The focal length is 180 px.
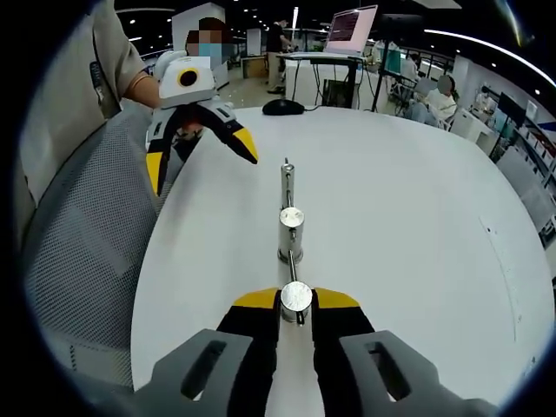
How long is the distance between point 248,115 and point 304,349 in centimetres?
49.4

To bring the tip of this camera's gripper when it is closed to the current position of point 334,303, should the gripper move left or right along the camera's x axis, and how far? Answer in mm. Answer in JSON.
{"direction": "right", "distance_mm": 20}

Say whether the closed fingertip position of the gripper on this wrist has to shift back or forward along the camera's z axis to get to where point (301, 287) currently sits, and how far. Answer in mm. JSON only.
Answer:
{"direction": "back", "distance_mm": 20}

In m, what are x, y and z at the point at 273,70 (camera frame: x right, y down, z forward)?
(-0.316, -2.607, 2.731)

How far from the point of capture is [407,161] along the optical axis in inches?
12.37

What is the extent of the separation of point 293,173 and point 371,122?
0.390m

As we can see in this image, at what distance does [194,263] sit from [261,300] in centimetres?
12.4

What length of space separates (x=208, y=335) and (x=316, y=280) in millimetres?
128

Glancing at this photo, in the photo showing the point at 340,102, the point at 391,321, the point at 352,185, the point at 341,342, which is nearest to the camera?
the point at 341,342

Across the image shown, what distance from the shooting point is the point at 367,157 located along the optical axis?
310 mm

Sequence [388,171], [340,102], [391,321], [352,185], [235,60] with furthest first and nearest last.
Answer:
1. [235,60]
2. [340,102]
3. [388,171]
4. [352,185]
5. [391,321]

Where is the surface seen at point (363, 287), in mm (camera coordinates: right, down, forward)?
(74, 79, 161)

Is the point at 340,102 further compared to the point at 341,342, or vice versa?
the point at 340,102

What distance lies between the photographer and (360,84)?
1529mm

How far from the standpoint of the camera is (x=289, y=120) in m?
0.407

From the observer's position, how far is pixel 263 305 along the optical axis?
0.085 meters

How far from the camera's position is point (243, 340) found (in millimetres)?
57

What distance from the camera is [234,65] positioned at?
409.4 centimetres

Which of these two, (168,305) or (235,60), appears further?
(235,60)

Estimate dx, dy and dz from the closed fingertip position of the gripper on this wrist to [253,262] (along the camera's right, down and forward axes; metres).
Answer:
(-0.042, -0.007, 0.054)

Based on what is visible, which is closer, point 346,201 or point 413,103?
point 346,201

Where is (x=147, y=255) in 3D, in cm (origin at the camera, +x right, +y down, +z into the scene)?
(-18.0, 5.9, 17.4)

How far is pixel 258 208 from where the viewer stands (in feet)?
0.743

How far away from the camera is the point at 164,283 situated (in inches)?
6.09

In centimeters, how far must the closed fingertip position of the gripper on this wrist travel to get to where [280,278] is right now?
4.6

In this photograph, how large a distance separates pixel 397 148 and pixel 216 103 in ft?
1.206

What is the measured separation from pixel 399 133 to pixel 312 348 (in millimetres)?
515
